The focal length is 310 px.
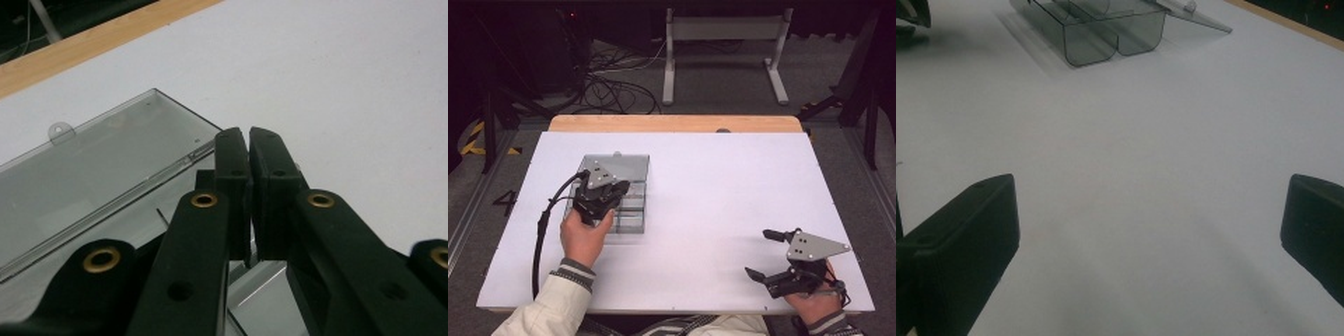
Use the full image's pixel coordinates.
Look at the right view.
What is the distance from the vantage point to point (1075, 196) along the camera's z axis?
0.644 feet

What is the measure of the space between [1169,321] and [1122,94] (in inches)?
7.94

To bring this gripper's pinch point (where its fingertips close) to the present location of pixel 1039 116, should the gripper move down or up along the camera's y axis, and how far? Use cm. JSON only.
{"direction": "up", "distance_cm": 4.9}

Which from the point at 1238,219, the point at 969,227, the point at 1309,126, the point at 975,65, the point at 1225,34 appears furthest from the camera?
the point at 1225,34

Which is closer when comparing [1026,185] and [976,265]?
[976,265]

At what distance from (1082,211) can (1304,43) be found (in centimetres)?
39.8

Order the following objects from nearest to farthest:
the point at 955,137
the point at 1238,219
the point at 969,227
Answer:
the point at 969,227 < the point at 1238,219 < the point at 955,137

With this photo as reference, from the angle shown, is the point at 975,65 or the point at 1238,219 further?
the point at 975,65

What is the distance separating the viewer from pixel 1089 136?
24.0cm

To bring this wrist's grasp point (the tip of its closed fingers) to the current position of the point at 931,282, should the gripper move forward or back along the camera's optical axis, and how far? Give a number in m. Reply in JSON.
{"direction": "back", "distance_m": 0.056}

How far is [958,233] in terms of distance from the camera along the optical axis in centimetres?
6.2

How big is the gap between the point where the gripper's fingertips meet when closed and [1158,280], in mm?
73

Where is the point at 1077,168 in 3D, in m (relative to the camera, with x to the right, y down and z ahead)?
(-0.030, 0.000, 0.215)

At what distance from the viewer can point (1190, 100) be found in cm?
29.0

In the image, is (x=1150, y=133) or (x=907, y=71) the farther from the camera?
(x=907, y=71)

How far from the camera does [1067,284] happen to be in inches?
6.12

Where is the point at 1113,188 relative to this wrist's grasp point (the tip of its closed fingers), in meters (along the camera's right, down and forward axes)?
(-0.012, 0.007, 0.092)

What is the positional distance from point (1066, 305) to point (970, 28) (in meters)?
0.358

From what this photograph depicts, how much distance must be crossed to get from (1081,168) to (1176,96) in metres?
0.133

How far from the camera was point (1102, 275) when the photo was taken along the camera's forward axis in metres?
0.161

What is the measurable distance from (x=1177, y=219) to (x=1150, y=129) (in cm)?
9.0

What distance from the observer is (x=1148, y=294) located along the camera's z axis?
0.155m

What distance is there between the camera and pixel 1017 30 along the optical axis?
0.372 m

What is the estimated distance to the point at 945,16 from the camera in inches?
15.24

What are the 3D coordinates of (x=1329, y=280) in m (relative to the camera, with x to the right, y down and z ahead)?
(0.054, 0.029, 0.079)

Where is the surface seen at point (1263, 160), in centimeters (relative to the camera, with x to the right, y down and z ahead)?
(11.1, -0.6, 23.6)
